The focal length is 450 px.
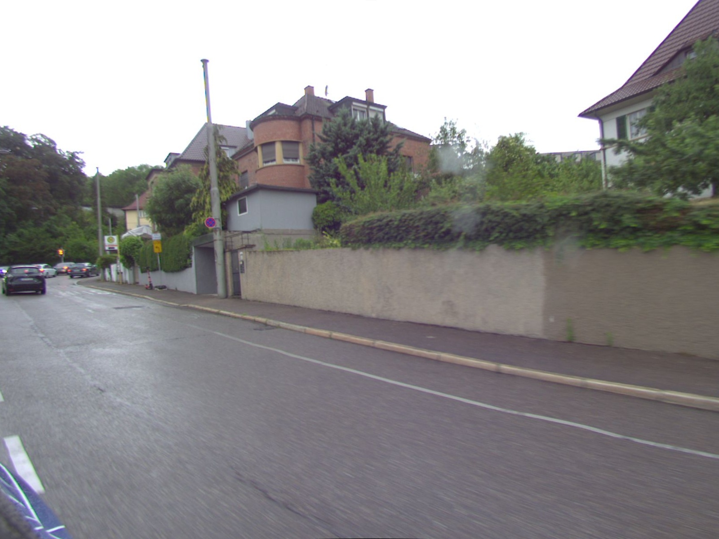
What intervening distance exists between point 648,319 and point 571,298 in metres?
1.26

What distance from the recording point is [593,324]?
7946mm

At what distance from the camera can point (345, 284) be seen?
491 inches

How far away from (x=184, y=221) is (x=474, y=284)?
20.4 metres

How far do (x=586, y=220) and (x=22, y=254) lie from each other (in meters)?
90.2

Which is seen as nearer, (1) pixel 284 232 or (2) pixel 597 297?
(2) pixel 597 297

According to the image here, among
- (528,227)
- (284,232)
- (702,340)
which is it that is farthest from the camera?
(284,232)

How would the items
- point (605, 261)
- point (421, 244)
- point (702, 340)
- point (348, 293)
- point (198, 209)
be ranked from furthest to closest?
point (198, 209) → point (348, 293) → point (421, 244) → point (605, 261) → point (702, 340)

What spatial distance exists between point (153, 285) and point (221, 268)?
10543mm

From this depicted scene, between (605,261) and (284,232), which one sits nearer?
(605,261)

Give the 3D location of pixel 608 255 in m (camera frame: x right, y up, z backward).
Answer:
(4.44, 0.25, -7.84)

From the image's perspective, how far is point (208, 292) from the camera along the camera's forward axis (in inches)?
856

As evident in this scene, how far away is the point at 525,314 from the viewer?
8694 mm

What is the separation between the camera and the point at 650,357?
7.31 metres

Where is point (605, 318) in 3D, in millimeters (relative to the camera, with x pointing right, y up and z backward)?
(4368, -840, -7842)

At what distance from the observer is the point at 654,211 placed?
24.7 ft

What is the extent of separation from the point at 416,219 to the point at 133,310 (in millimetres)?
12754

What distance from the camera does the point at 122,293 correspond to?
1020 inches

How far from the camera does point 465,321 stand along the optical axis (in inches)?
375

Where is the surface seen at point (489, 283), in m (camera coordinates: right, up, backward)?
(2.70, -0.28, -9.20)

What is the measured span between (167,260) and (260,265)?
9.99 metres

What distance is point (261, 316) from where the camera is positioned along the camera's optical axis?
13510 mm
